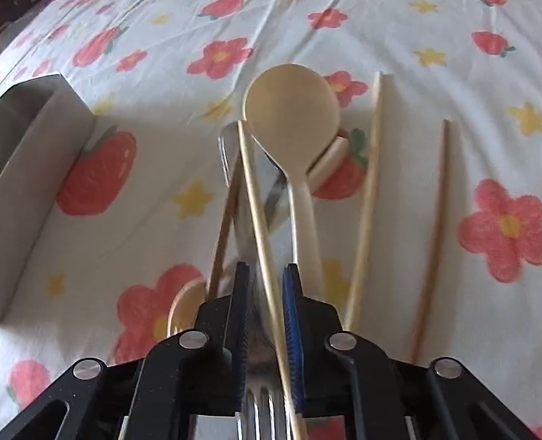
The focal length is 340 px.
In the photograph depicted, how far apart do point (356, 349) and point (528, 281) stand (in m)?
0.115

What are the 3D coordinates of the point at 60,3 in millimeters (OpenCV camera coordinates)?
(-488, -488, 557)

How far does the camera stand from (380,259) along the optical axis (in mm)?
156

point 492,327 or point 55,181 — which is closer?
point 492,327

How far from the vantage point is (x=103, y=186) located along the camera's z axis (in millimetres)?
222

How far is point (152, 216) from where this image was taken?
0.198 metres

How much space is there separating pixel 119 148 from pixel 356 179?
0.173m

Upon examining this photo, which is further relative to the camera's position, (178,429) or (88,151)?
(88,151)

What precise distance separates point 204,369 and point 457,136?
0.180 metres

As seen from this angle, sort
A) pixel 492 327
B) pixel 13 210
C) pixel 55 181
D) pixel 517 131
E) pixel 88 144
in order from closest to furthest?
pixel 492 327
pixel 517 131
pixel 13 210
pixel 55 181
pixel 88 144

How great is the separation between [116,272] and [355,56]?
8.58 inches

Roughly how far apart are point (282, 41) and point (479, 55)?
0.521 ft

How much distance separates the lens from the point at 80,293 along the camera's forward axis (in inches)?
7.30

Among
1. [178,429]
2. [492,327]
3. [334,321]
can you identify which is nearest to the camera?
[178,429]

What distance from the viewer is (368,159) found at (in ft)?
0.596

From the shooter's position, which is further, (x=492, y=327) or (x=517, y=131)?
(x=517, y=131)

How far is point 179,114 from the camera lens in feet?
0.774

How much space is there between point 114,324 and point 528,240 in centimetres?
22.5

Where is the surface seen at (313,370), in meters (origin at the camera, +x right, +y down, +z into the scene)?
(0.010, 0.036, 0.076)

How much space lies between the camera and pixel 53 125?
0.701 ft

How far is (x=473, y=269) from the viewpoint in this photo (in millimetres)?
141

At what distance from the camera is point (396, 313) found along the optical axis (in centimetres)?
14.3

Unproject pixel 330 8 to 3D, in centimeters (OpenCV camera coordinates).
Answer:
(5.5, -19.0, 26.2)
